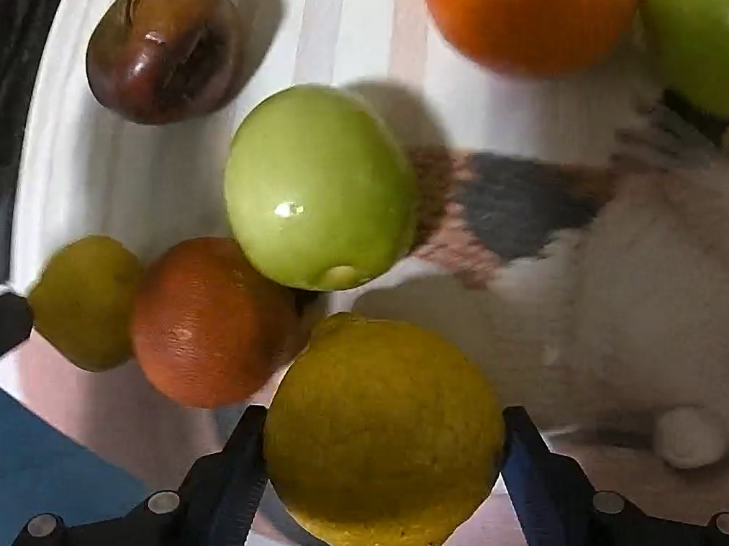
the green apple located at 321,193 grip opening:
4.7cm
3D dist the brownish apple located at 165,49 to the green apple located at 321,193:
8.6cm
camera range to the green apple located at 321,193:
9.9cm
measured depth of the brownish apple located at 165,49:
11.9cm
